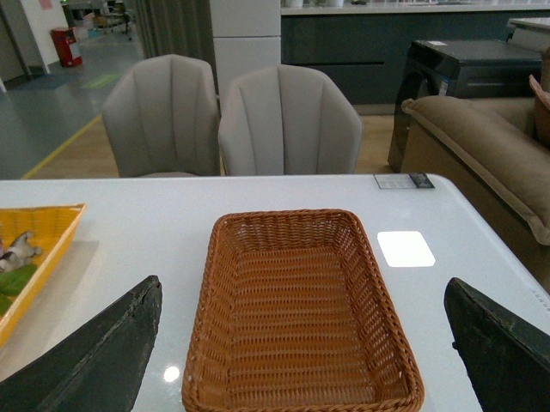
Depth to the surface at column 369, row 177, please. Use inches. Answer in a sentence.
The range from the camera to the surface at column 369, row 177 is 33.9 in.
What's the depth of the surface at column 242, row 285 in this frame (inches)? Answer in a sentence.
The surface at column 242, row 285 has a depth from the camera of 21.2 in.
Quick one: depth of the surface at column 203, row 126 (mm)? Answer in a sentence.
Along the camera's viewing axis, the surface at column 203, row 126 is 1321 mm out.
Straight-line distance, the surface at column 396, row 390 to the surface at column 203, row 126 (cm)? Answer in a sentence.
The vector from the surface at column 396, row 390 to the surface at column 203, row 126 has a length of 115.7 cm.
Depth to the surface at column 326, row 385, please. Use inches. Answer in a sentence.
The camera sees the surface at column 326, row 385 at a depth of 15.8 in.
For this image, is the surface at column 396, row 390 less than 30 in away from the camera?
Yes.
